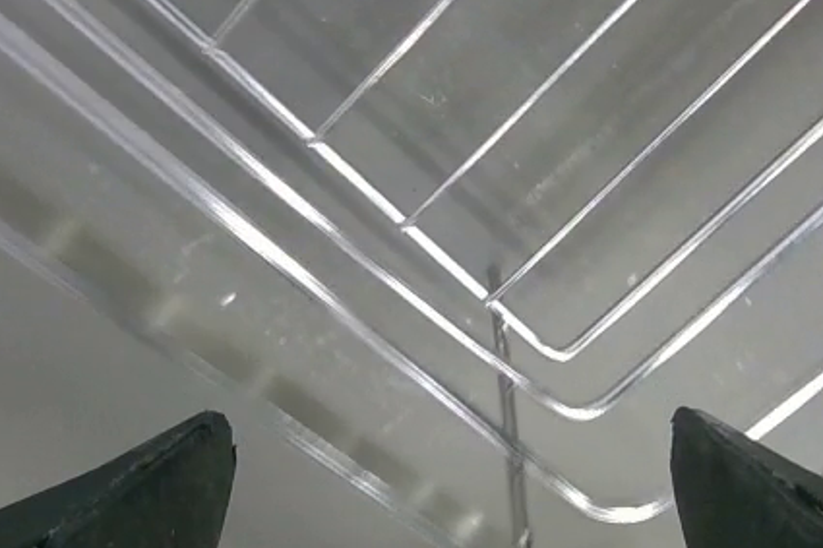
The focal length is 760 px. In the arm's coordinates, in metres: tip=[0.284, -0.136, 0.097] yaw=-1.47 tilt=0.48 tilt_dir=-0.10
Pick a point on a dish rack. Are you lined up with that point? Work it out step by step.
Dish rack: at (353, 146)
Spot straight below the gripper: (423, 291)
Error right in the picture ≈ -0.019 m
Error up in the picture ≈ 0.043 m
Picture right, in the arm's axes = (cos(yaw), sin(yaw)) = (cos(-1.47), sin(-1.47)) = (0.101, -0.995)
Picture up, in the arm's axes = (-sin(yaw), cos(yaw)) = (0.995, 0.101)
Move = error right × picture right + error up × picture up = -0.019 × (0.101, -0.995) + 0.043 × (0.995, 0.101) = (0.041, 0.023) m
Goal = tip + move = (0.284, -0.136) + (0.041, 0.023) = (0.325, -0.113) m
Length of the move = √(0.041² + 0.023²) = 0.047 m
Lined up (within 0.02 m)? 0.047 ≥ 0.02, so no
